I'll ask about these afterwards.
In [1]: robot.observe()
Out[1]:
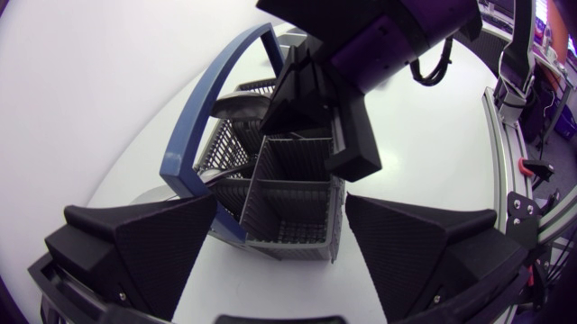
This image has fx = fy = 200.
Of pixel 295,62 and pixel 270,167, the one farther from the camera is pixel 270,167.
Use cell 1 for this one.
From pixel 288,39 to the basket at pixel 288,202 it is 53.0 centimeters.
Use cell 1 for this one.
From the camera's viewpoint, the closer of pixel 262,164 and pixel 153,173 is pixel 262,164.
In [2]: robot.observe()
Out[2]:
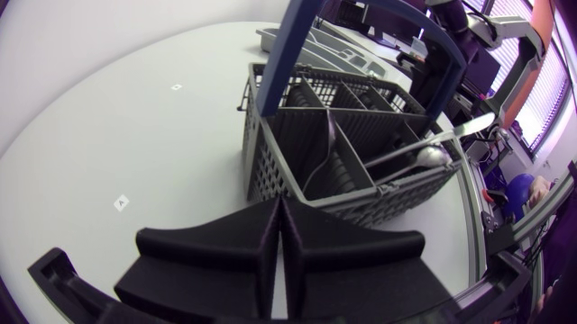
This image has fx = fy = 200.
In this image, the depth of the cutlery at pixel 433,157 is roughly 18.1 centimeters.
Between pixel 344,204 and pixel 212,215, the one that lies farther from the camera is pixel 212,215.
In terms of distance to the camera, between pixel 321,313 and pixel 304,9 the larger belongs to pixel 304,9.
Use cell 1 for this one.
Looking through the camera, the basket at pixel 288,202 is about 22.4 centimeters away.
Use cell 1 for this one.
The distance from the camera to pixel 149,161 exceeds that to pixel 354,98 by 33.8 centimeters.
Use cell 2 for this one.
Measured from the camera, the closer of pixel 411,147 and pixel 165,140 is pixel 411,147.
